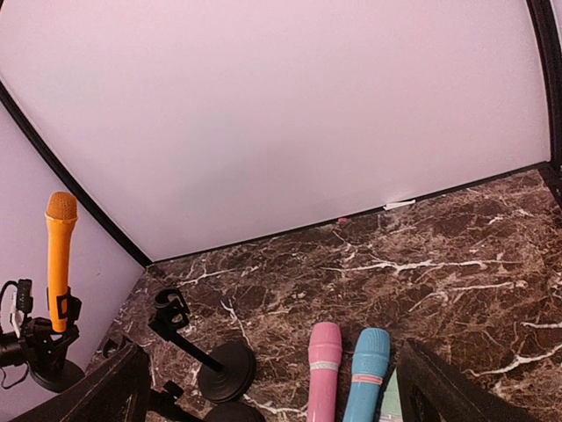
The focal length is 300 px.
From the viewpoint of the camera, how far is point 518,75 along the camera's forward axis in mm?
331

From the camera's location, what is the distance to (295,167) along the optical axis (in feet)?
1.906

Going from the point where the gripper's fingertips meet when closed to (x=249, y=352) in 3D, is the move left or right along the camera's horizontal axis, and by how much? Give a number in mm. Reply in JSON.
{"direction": "left", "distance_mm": 38}

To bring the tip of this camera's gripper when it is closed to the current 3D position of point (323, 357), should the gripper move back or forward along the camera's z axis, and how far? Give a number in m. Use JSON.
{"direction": "forward", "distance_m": 0.248}

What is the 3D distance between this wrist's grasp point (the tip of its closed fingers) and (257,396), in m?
0.364

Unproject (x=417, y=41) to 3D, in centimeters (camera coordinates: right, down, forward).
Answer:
(21.5, -25.3, 36.4)

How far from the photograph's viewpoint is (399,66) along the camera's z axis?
1.307ft

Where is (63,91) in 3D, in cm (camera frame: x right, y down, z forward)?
(-54.0, -31.0, 60.6)

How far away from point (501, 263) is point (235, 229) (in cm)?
58.8

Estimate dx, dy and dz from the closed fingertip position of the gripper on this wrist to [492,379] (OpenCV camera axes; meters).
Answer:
(0.238, 0.130, 0.138)

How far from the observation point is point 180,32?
0.452m

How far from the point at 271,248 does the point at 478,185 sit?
17.19 inches

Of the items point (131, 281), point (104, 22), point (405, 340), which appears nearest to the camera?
point (405, 340)

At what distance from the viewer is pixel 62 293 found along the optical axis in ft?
1.251

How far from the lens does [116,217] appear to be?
0.893m

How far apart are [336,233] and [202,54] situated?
416 mm

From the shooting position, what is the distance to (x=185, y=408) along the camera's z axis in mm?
425

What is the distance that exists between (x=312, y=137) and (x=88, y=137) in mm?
596

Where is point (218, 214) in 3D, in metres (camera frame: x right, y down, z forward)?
(-0.134, 0.007, 0.734)

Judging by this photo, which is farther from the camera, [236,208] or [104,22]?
[236,208]

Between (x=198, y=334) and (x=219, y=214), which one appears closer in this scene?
(x=198, y=334)

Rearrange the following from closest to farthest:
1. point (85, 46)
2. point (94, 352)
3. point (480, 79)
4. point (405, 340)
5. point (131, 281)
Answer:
point (405, 340) < point (480, 79) < point (85, 46) < point (94, 352) < point (131, 281)

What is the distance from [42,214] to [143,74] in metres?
0.571

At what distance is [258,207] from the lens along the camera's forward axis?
679 mm

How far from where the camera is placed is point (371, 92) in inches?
17.39

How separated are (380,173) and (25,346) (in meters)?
0.685

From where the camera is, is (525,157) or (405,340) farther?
(525,157)
